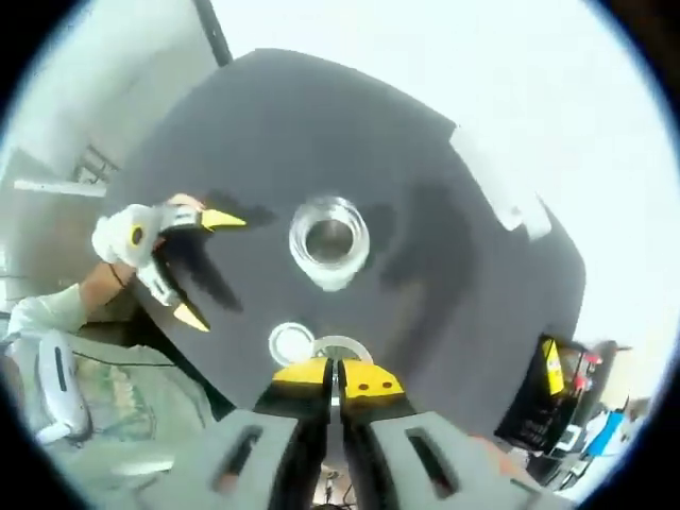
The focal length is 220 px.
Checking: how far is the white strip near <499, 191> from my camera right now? Around 29.6 centimeters.
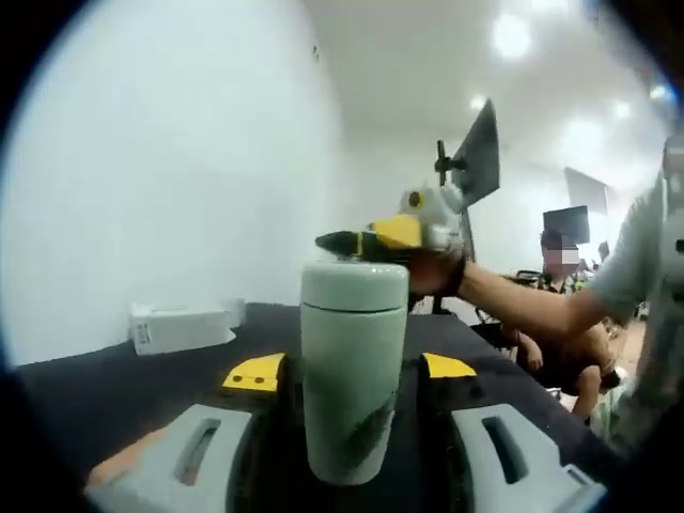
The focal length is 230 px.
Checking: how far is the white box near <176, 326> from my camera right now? Around 27.3 centimeters.
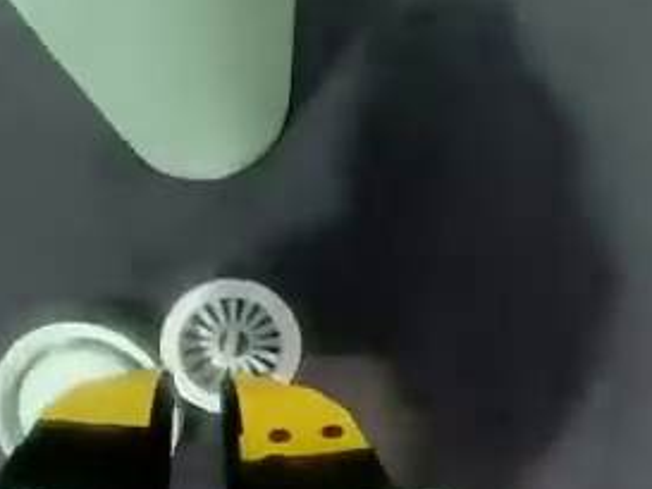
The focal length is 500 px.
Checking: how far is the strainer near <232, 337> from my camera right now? Around 15.3 centimeters.
